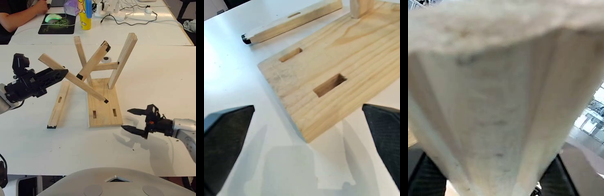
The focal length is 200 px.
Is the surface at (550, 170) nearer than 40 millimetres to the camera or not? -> no
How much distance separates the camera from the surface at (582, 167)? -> 65 millimetres
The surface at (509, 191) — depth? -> 80 millimetres
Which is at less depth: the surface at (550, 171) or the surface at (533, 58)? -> the surface at (533, 58)
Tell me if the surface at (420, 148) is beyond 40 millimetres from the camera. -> yes
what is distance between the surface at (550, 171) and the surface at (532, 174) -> 7 millimetres
